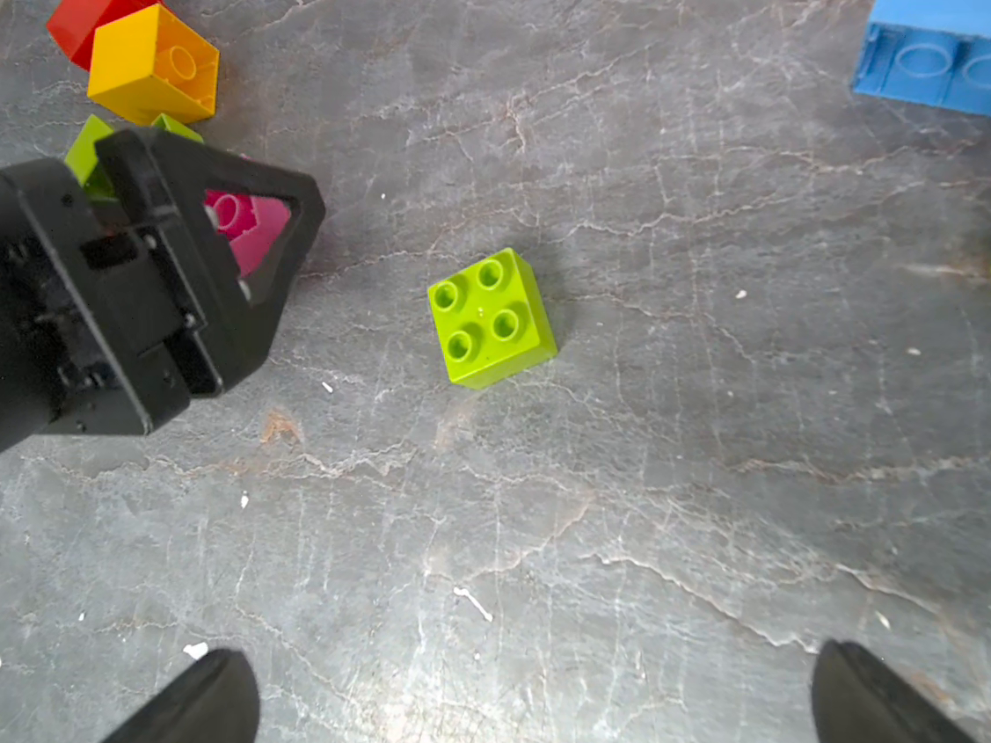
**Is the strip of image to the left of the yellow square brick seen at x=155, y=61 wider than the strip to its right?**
no

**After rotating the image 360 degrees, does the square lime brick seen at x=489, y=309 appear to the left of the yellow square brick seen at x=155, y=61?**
no

